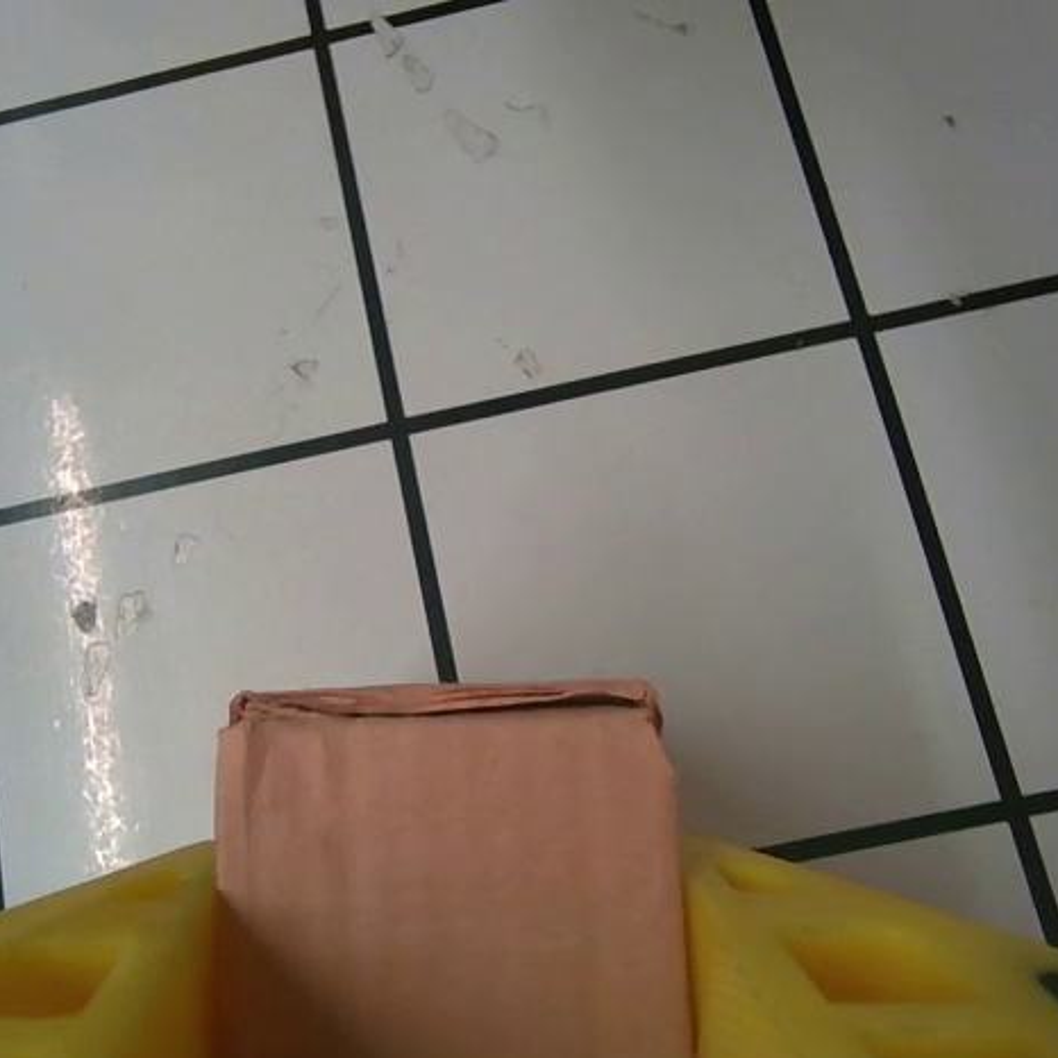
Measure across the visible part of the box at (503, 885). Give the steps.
Physical span ~ 4.1 cm
Endpoints: (219, 885), (679, 885)
Span in pixels = 679 - 219 = 460 px
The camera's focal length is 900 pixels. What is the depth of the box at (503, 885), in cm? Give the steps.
Depth = focal length * physical span / span in pixels = 900 * 4.1 / 460 = 8.0 cm
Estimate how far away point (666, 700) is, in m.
0.177
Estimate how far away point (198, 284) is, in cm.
20.3
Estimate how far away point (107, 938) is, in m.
0.071
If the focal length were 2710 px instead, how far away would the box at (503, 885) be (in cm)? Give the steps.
Depth = focal length * physical span / span in pixels = 2710 * 4.1 / 460 = 24.2 cm
